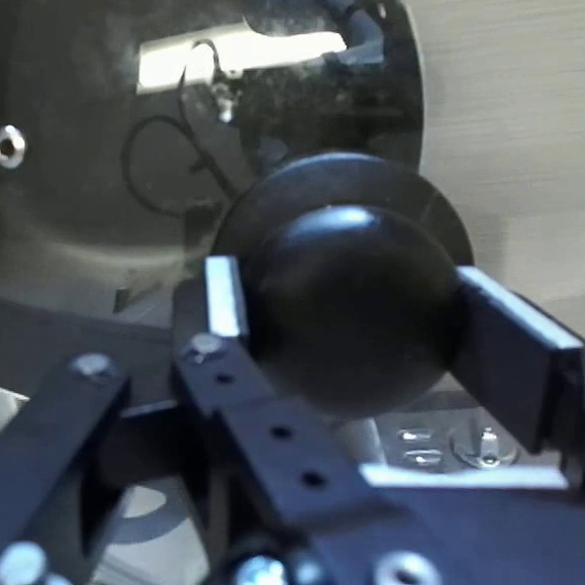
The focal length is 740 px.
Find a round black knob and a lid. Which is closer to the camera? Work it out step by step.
Round black knob: at (348, 273), depth ≈ 14.3 cm
Lid: at (527, 22), depth ≈ 35.5 cm
Depths: 14.3 < 35.5
Closer to the camera: round black knob
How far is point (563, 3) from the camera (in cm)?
35.1
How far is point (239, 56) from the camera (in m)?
0.192
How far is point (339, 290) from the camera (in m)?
0.143
